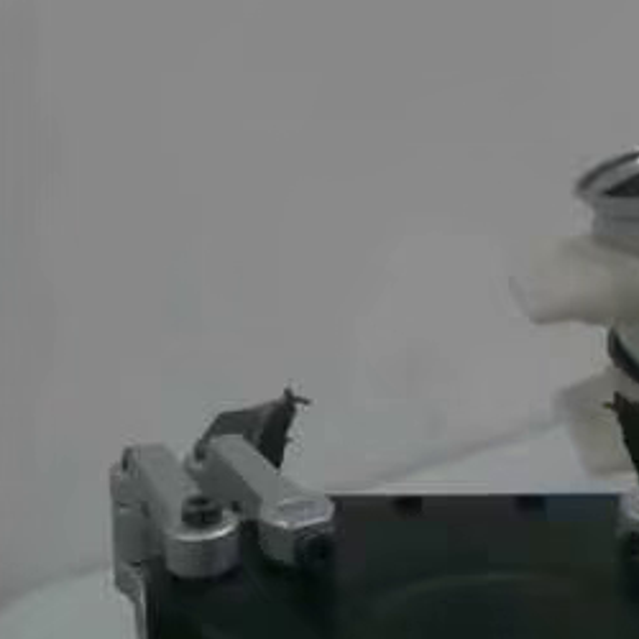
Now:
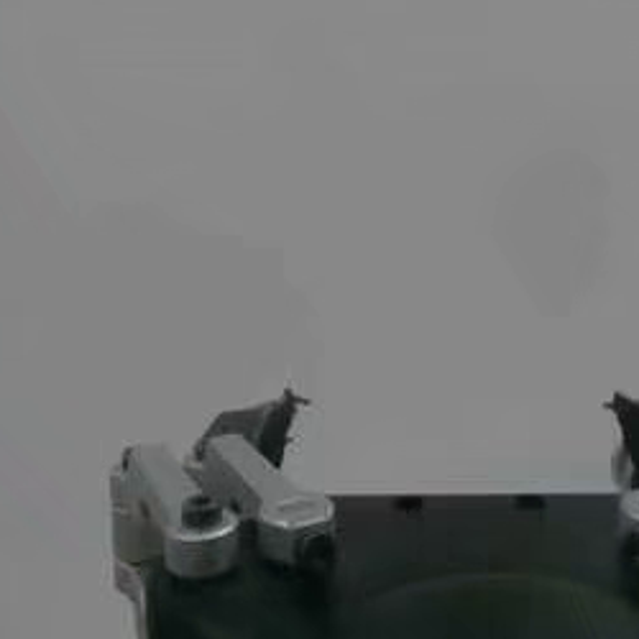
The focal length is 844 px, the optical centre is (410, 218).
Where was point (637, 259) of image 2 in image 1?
[599, 33]
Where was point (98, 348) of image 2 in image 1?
[43, 140]
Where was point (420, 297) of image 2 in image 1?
[378, 77]
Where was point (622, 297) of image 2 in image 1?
[584, 73]
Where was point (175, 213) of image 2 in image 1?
out of view
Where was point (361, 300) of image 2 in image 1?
[317, 81]
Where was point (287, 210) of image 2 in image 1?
out of view
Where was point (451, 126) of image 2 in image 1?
out of view
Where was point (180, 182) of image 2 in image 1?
out of view
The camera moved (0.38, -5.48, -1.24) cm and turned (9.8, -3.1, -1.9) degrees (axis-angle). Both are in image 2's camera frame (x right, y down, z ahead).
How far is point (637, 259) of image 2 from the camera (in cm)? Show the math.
Same point in image 1: (599, 33)
Lens distortion: small
Without the rotation = (599, 33) rotated by (-9.8, 3.1, 1.9) degrees = (647, 186)
Shift in y = 186 − 259 = -73 px
Pixels from centre = 186 − 218 = -32 px
Depth = (focal length × move down − pixels from centre × move ahead) / shift = (844 × (-5.48) − (-32) × (-1.24)) / (-73) = (-4625.12 − 39.68) / (-73) = -4664.8 / (-73) = 63.9 cm
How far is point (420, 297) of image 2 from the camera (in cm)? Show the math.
Same point in image 1: (378, 77)
Lens distortion: small
Without the rotation = (378, 77) rotated by (-9.8, 3.1, 1.9) degrees = (426, 222)
Shift in y = 222 − 297 = -75 px
Pixels from centre = 222 − 218 = 4 px
Depth = (focal length × move down − pixels from centre × move ahead) / shift = (844 × (-5.48) − 4 × (-1.24)) / (-75) = (-4625.12 − (-4.96)) / (-75) = -4620.16 / (-75) = 61.6 cm
